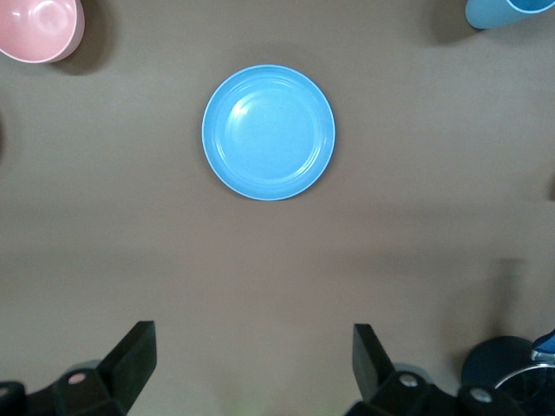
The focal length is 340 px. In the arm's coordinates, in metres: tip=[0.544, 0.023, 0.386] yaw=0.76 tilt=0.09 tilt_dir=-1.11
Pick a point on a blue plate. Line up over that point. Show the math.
Blue plate: at (269, 127)
Where the gripper would land: (276, 201)
Error right in the picture ~ -0.011 m
Error up in the picture ~ 0.112 m
Picture right, in the arm's axes = (cos(yaw), sin(yaw)) = (cos(0.76), sin(0.76)) = (0.725, 0.689)
Picture up, in the arm's axes = (-sin(yaw), cos(yaw)) = (-0.689, 0.725)
Move = error right * picture right + error up * picture up = -0.011 * (0.725, 0.689) + 0.112 * (-0.689, 0.725) = (-0.085, 0.074) m
Goal = tip + move = (0.544, 0.023) + (-0.085, 0.074) = (0.459, 0.097) m
Length of the move = sqrt((-0.085)**2 + 0.074**2) = 0.113 m
Already lined up (within 0.02 m)? 0.113 >= 0.02, so no
